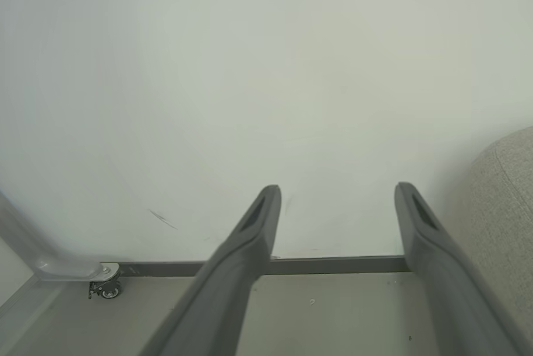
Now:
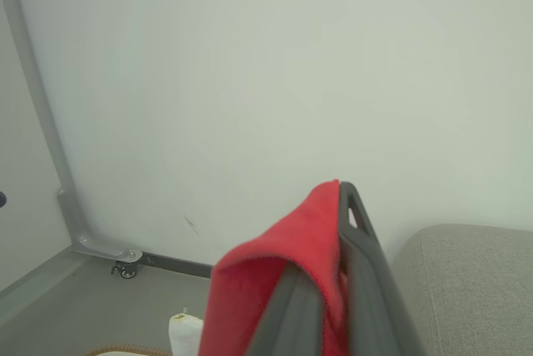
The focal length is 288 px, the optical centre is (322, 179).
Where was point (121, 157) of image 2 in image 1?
[38, 151]
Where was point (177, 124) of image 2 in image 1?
[80, 80]
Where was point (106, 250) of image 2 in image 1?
[74, 271]
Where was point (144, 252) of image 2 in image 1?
[121, 263]
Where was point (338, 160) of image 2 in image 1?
[332, 69]
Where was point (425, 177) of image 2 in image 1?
[485, 60]
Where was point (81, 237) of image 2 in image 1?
[40, 262]
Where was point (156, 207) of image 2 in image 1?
[111, 206]
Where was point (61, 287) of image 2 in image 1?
[38, 325]
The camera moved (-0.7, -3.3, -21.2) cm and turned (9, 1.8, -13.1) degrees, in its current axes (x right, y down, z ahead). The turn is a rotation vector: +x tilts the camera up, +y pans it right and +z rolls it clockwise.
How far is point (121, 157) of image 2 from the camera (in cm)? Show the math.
In image 1: (38, 151)
Lens distortion: too large to triangulate
Estimated depth ~ 69.1 cm
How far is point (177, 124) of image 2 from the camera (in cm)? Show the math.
In image 1: (80, 80)
Lens distortion: too large to triangulate
Estimated depth ~ 62.0 cm
